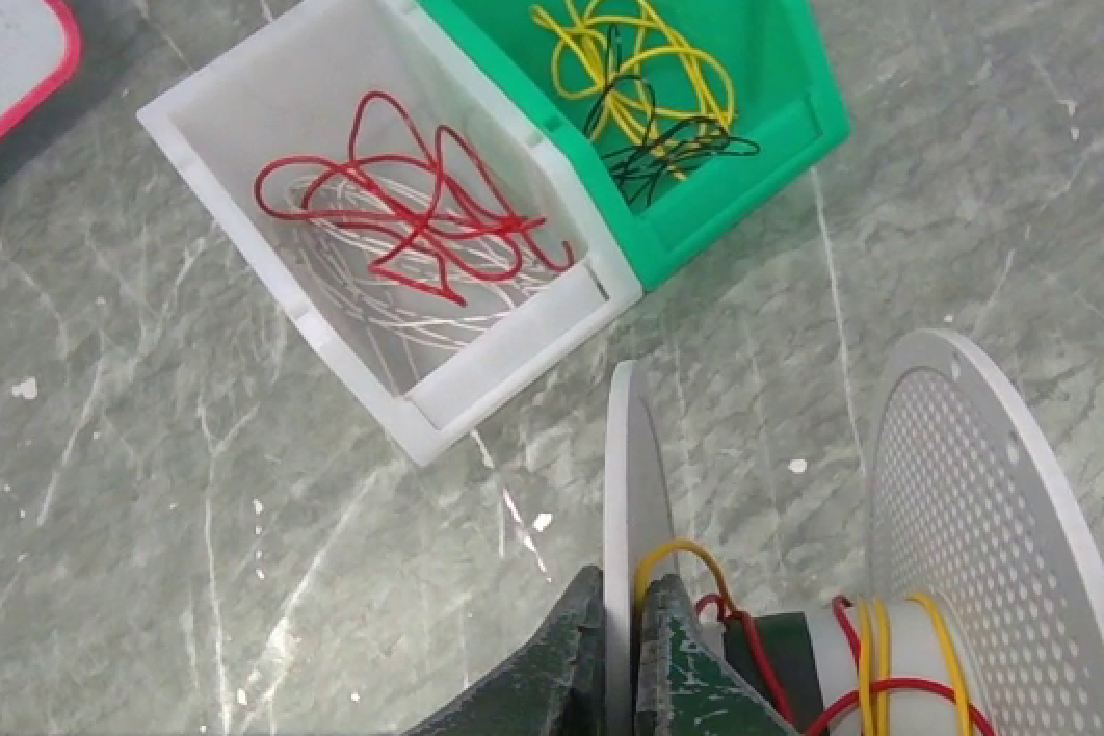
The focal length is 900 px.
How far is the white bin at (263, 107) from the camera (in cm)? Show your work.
Actual size ≈ 18.7 cm
Opposite edges: (266, 27), (533, 377)
Size in the image = √((533 - 266)² + (377 - 27)²) = 440 px
Distance from the camera = focal length · actual size / size in the image = 900 · 18.7 / 440 = 38.2 cm
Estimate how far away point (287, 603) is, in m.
0.385
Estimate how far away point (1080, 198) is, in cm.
41.8
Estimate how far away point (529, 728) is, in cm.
8.3
